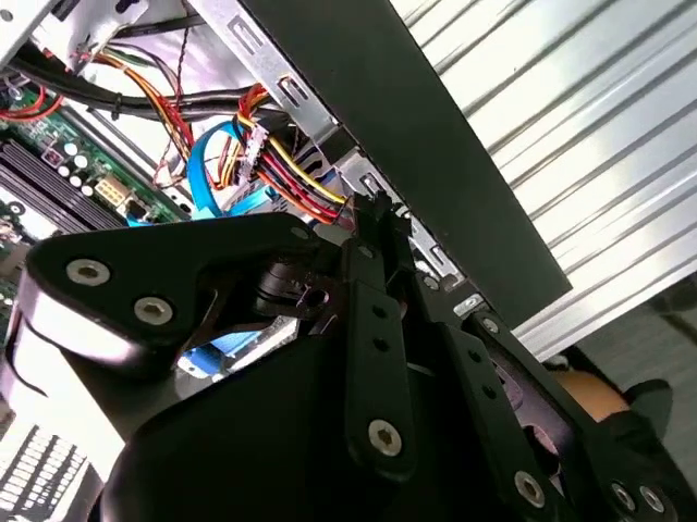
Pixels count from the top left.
pixel column 443, row 270 camera range: 19.5 cm
pixel column 163, row 122 to pixel column 350, row 33 straight line: 14.2 cm
closer: pixel column 496, row 405 or pixel column 163, row 122: Pixel column 496, row 405
pixel column 455, row 250 depth (from camera): 18.4 cm
depth to pixel column 350, row 33: 13.7 cm
sensor-to-pixel column 603, row 489 distance: 8.0 cm
pixel column 100, row 337 distance to camera: 6.4 cm
